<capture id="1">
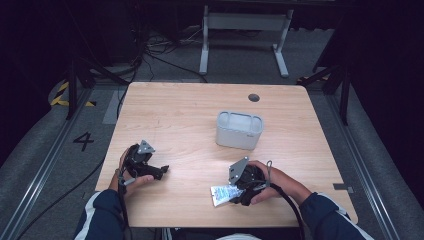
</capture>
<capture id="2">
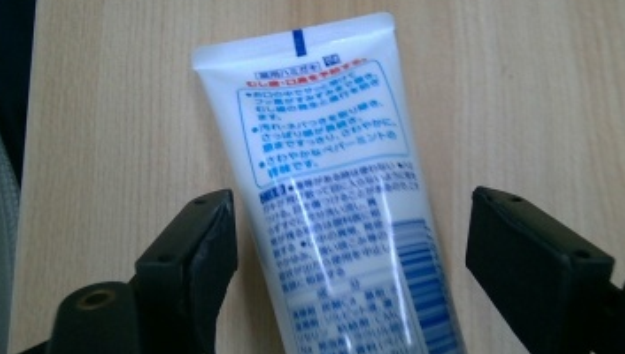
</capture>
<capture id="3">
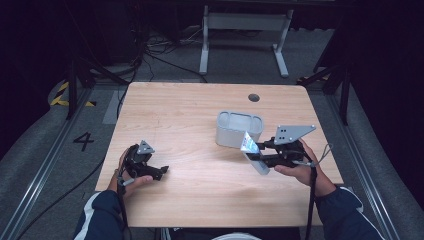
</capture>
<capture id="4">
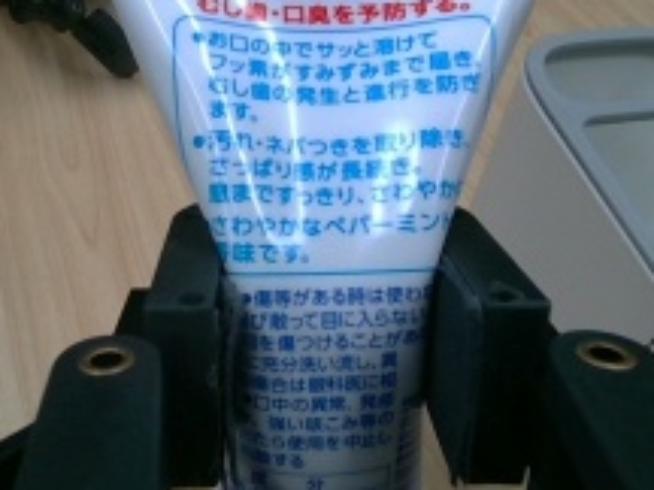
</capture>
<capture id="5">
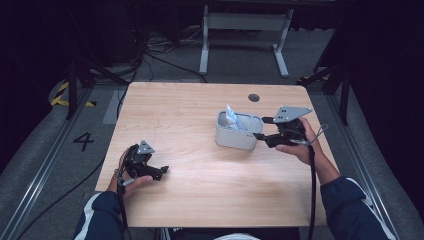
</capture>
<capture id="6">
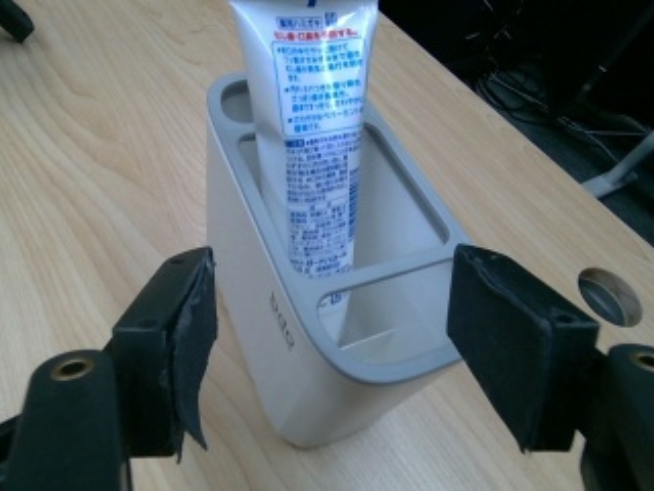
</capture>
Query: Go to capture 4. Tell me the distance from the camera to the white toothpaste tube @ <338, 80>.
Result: The white toothpaste tube @ <338, 80> sits about 7.9 centimetres away.
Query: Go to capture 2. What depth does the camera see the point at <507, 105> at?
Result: About 12.4 centimetres from the camera.
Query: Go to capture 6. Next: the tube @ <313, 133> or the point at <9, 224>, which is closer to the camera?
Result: Looks like the tube @ <313, 133>.
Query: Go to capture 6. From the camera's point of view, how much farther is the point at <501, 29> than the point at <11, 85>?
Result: Roughly 145.5 centimetres farther from the camera.
